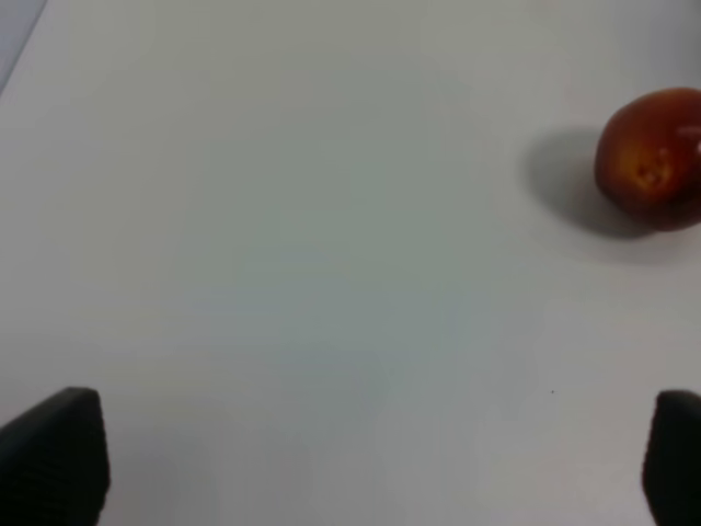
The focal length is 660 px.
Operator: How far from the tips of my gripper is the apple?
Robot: approx. 28.7 centimetres
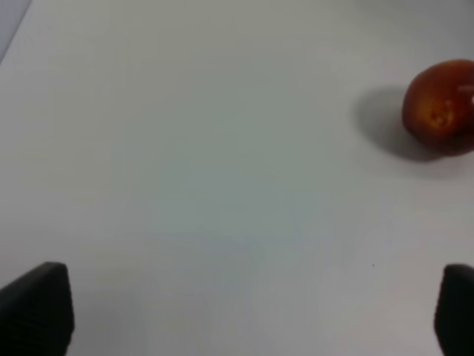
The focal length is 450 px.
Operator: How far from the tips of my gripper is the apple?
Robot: approx. 28.7 centimetres
